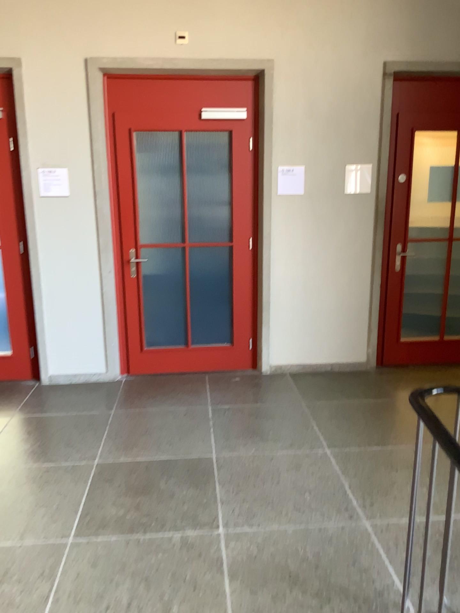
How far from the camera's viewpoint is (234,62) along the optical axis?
3781 millimetres

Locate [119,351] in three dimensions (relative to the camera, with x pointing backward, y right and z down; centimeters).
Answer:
(-424, -91, 44)

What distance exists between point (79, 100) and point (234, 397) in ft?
8.19

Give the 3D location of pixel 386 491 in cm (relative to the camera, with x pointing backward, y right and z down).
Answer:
(-266, 82, 100)

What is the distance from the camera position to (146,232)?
13.4 ft

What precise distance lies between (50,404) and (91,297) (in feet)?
2.91

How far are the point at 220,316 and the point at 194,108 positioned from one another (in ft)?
5.49

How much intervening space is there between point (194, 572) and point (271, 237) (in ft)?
8.57

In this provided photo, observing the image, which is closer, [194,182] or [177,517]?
[177,517]

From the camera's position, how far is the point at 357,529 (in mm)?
2367

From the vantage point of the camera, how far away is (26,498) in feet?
8.55

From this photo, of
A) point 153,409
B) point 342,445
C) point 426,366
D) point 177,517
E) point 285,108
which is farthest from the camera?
point 426,366

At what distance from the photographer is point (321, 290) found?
4.25 m

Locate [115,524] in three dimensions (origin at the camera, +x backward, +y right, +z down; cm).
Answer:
(-240, -54, 106)

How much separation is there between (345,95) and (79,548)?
11.6 ft

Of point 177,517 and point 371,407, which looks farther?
point 371,407

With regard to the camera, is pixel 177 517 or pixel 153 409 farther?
pixel 153 409

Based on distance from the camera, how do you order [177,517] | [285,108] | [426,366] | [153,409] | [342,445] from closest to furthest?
[177,517]
[342,445]
[153,409]
[285,108]
[426,366]

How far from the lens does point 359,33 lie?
3.84 m

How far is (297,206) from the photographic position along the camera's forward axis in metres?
4.07

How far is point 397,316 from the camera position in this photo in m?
4.49

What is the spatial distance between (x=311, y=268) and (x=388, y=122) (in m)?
1.30

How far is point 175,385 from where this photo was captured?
4109 millimetres
